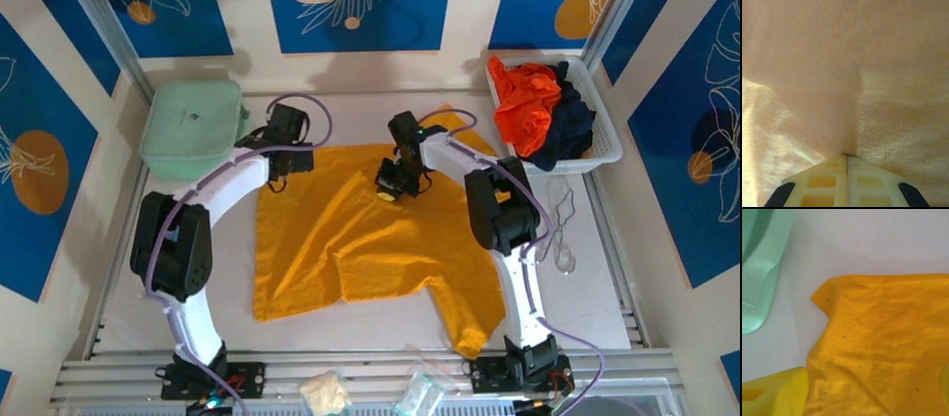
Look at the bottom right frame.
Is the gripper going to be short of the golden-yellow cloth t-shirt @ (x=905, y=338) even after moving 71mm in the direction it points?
yes
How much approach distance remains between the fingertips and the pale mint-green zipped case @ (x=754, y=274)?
Something like 4.4in.
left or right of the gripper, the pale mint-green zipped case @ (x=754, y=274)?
Left, I think.
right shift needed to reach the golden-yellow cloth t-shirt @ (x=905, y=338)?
yes
